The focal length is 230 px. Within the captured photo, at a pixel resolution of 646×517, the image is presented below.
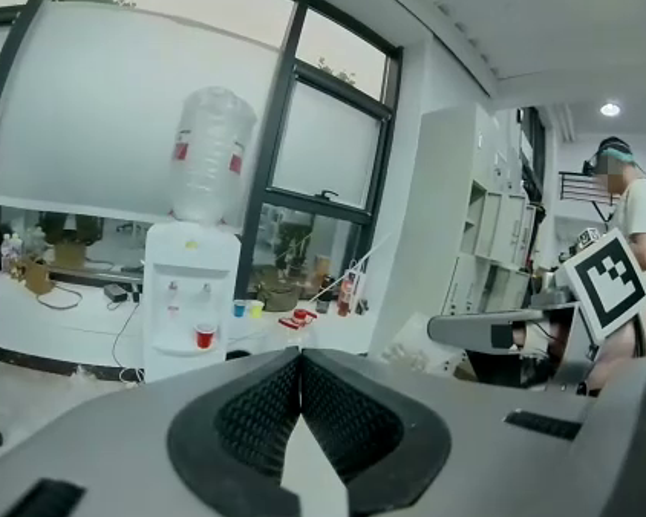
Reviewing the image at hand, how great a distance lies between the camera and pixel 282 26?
1.12 m

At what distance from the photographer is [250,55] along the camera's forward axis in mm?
1076

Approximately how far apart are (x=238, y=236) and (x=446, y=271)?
4.077ft

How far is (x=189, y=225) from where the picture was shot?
690 millimetres

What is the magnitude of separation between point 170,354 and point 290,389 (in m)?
0.82

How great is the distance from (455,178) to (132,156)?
183.0 centimetres

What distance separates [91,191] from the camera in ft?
2.72

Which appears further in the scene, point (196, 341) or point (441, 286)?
point (441, 286)

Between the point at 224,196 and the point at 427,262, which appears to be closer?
the point at 224,196

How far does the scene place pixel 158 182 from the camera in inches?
40.01

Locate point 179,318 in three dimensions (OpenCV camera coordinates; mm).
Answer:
(-495, 221, 710)

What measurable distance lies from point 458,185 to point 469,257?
436 mm

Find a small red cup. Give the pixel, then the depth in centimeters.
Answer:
[204,335], 71.9 centimeters

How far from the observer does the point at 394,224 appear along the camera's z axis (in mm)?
1637

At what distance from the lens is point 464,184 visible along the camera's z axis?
120.9 centimetres

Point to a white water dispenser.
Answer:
(185, 303)

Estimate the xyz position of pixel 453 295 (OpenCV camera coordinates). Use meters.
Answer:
(0.779, 0.228, 1.300)

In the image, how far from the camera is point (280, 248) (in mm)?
1515

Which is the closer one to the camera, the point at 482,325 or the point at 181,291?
the point at 482,325
